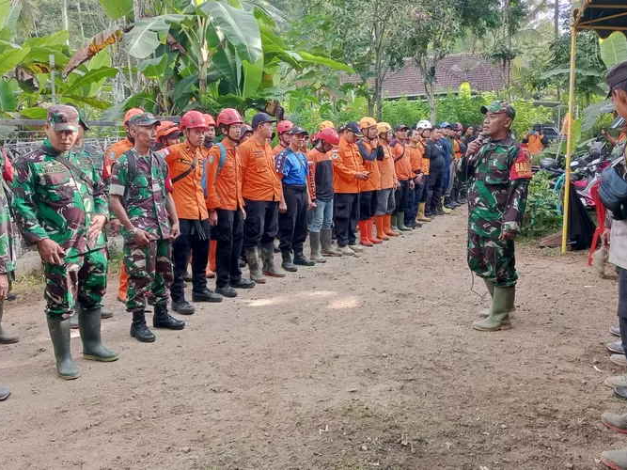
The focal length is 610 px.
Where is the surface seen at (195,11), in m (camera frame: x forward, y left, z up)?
(9.09, 1.76, 3.35)

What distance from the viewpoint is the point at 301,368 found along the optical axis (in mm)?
4687

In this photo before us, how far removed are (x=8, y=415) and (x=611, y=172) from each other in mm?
4013

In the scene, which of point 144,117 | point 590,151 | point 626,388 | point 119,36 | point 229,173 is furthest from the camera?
point 590,151

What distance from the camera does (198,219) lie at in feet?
20.2

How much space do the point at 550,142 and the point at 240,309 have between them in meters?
15.7

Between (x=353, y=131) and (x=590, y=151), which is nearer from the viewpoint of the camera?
(x=353, y=131)

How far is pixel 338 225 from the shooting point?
9.96 m

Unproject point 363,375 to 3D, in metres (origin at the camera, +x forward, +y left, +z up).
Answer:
(4.51, -0.37, -1.04)

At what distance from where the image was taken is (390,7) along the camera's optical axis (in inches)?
564

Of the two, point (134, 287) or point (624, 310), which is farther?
point (134, 287)

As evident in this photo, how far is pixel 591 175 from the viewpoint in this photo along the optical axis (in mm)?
10327

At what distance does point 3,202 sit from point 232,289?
132 inches

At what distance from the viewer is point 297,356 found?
4967 millimetres

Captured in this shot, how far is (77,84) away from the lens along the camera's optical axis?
9500mm

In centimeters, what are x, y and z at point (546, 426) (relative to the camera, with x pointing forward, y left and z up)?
(368, -140, -115)

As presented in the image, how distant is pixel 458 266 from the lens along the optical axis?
855 cm

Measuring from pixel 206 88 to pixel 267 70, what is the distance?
1.39 m

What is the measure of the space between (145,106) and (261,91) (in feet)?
6.52

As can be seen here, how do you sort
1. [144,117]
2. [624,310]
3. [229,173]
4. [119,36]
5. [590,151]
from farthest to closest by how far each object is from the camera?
[590,151] → [119,36] → [229,173] → [144,117] → [624,310]

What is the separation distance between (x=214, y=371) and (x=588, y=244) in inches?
262

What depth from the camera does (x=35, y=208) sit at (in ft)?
14.4

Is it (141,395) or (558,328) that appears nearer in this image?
(141,395)
